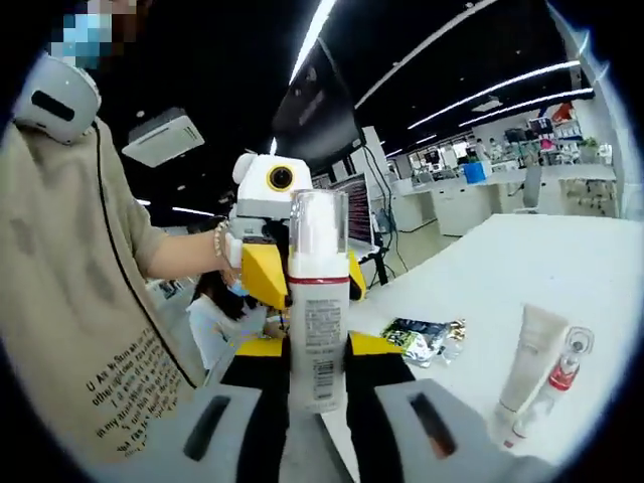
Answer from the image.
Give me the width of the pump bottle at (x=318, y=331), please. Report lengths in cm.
About 2.7 centimetres.
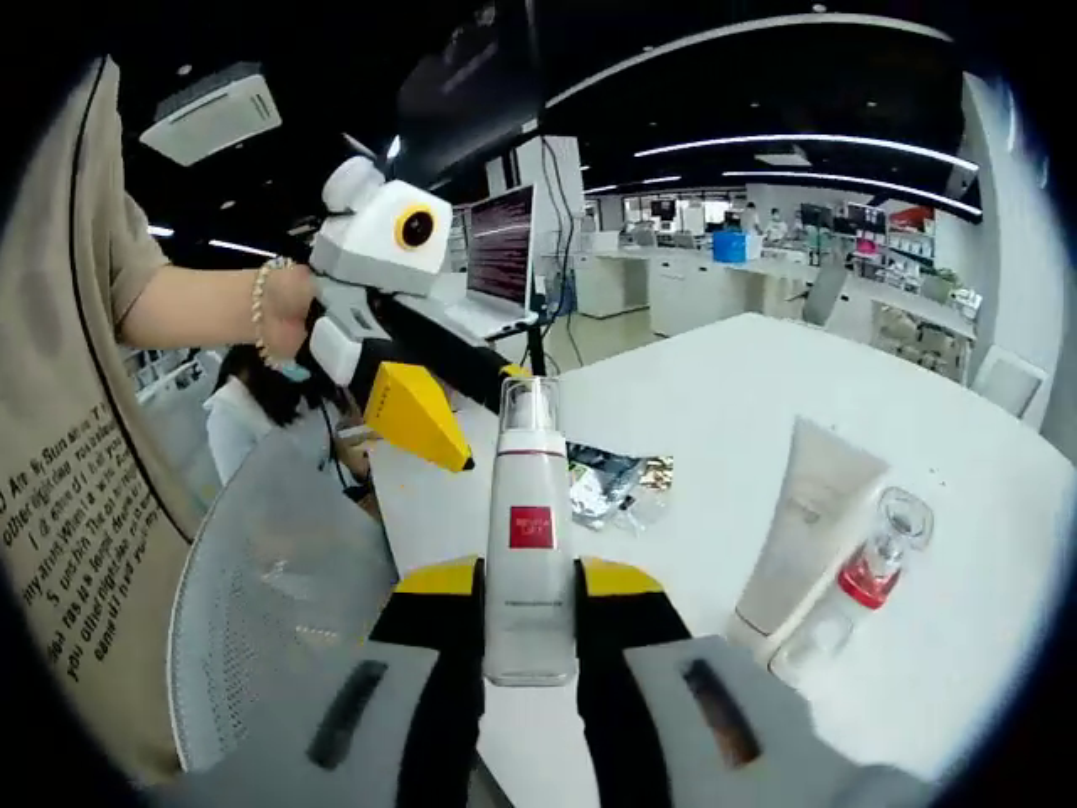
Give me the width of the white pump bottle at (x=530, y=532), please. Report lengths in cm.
About 2.4 centimetres.
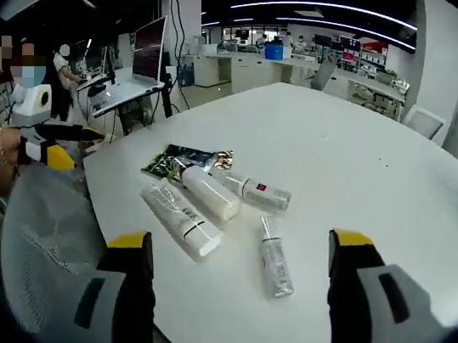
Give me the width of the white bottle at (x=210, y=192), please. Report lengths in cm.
About 4.5 centimetres.
